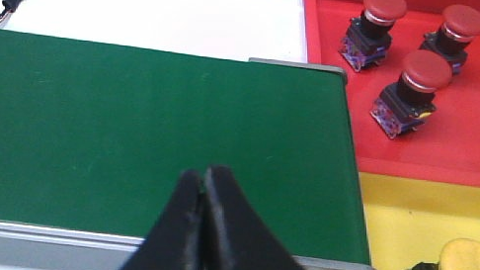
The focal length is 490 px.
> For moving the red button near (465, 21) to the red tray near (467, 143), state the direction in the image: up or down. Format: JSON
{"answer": "down"}
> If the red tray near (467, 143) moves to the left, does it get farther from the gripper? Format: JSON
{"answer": false}
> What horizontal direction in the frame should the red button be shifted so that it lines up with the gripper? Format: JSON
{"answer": "left"}
